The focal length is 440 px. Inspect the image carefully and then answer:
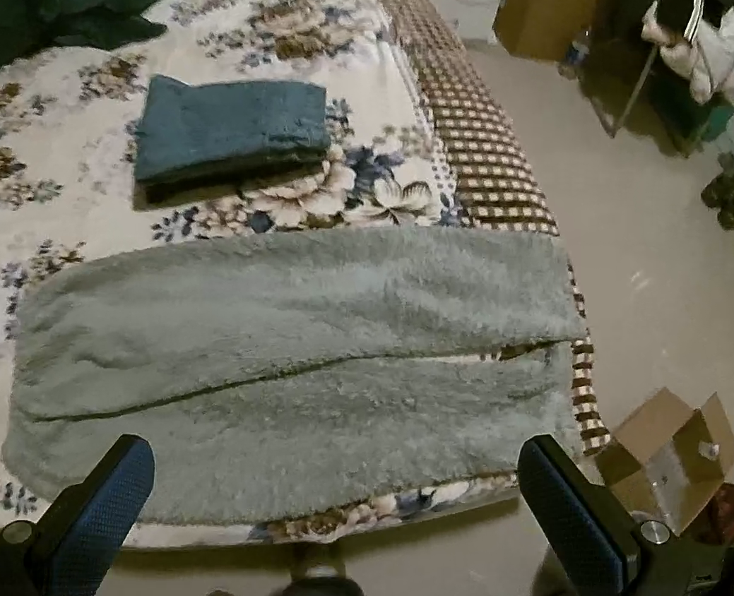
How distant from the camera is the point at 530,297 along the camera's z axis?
2.071 feet

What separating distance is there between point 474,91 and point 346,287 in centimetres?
53.4

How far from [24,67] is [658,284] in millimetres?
2071

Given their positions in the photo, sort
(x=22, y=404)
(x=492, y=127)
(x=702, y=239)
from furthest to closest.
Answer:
(x=702, y=239)
(x=492, y=127)
(x=22, y=404)

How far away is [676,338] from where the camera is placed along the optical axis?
119.8 cm

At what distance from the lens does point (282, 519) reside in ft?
1.73

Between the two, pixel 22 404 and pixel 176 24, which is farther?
pixel 176 24

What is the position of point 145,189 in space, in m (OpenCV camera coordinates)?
(-0.369, -0.186, 0.653)

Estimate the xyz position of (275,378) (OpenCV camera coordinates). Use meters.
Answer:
(-0.119, 0.106, 0.561)

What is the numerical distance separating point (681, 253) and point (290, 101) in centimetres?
148.6

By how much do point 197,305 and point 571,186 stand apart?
129.8 cm

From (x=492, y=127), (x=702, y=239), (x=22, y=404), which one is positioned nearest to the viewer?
(x=22, y=404)

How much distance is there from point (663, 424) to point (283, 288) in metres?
1.02

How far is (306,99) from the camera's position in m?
0.69

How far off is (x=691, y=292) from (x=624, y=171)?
1.734ft

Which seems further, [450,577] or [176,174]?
[450,577]

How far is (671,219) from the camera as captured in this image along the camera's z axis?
1399 millimetres

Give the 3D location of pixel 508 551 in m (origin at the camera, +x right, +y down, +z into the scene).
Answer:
(0.369, 0.632, 0.932)

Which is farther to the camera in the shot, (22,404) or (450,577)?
(450,577)

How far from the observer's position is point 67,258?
1.935ft

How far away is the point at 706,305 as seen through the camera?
4.170 feet

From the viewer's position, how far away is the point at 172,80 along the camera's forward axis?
2.242ft

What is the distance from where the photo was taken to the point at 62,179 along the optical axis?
650 millimetres
